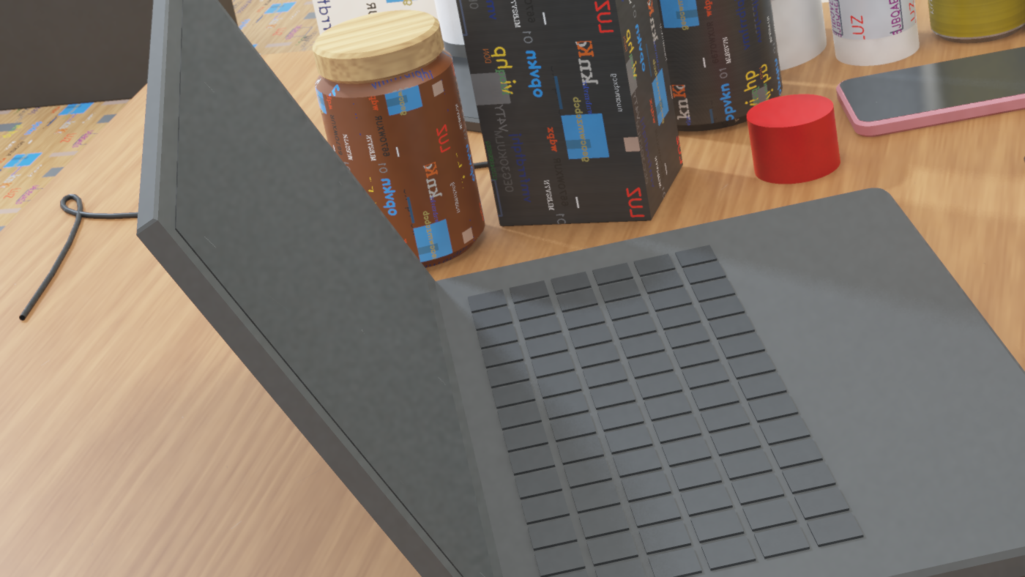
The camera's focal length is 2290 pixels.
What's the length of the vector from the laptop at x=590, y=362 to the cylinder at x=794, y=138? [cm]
21.1 cm
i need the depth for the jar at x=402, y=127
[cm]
105.5 cm
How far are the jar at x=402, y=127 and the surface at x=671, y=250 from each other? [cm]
13.7 cm
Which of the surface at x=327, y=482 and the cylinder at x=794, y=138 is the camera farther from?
the cylinder at x=794, y=138
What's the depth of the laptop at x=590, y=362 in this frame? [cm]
94.0 cm
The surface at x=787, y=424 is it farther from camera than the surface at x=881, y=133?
nope
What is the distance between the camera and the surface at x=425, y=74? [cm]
105.5 cm
